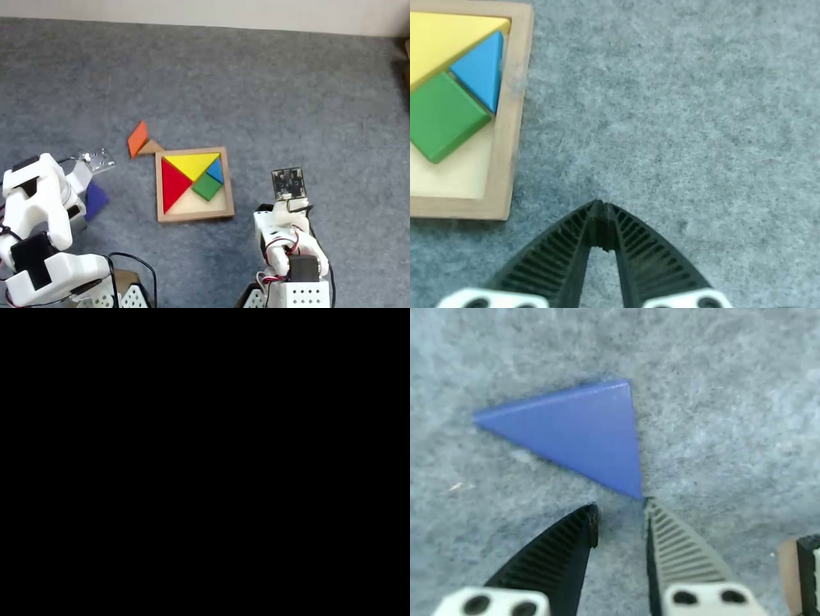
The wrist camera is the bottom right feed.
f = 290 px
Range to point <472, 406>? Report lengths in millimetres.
About 94 millimetres.
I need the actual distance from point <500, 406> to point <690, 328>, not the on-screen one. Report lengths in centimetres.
About 6.5 centimetres.
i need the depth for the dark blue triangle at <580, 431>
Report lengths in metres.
About 0.096 metres.
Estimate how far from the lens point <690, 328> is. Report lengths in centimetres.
About 9.1 centimetres.
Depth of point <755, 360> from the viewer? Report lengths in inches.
About 3.8 inches.
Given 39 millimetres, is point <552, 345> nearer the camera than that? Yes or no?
No.
